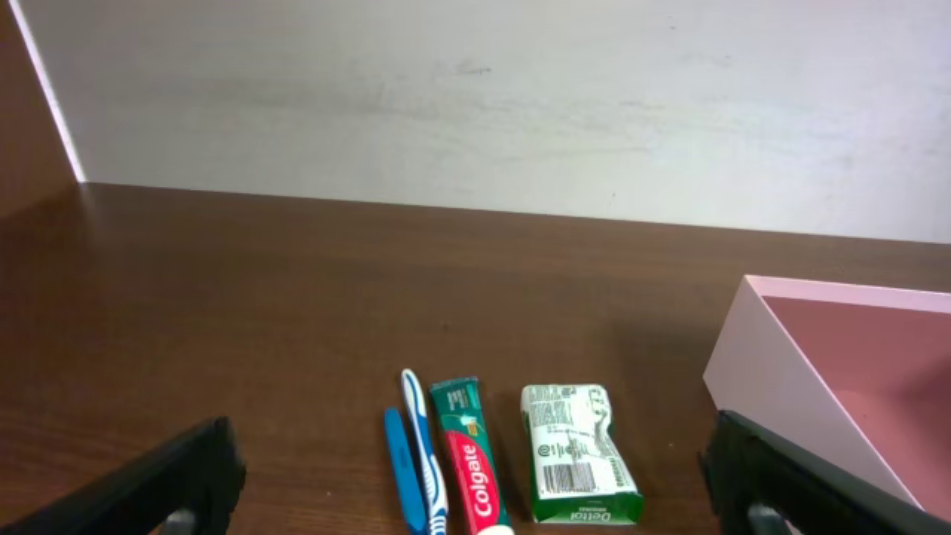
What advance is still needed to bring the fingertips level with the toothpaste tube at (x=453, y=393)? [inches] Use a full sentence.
The approach depth from the fingertips to the toothpaste tube at (x=453, y=393) is about 7.4 inches.
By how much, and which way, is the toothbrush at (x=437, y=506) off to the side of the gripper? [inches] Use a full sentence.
The arm's lateral step to align the jaws with the toothbrush at (x=437, y=506) is 0.8 inches to the left.
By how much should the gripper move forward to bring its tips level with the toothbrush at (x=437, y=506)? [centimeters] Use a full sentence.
Projected onto the approach axis, the distance from the fingertips to the toothbrush at (x=437, y=506) comes to 10.0 centimeters.
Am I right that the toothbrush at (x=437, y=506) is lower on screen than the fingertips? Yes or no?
Yes.
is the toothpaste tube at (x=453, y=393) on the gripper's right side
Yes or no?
no
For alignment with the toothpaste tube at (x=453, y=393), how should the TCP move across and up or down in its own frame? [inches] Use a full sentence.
The alignment correction needed for the toothpaste tube at (x=453, y=393) in the gripper frame is 0.6 inches to the left and 5.8 inches down.
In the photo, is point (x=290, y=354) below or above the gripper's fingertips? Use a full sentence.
In the photo, point (x=290, y=354) is above the gripper's fingertips.
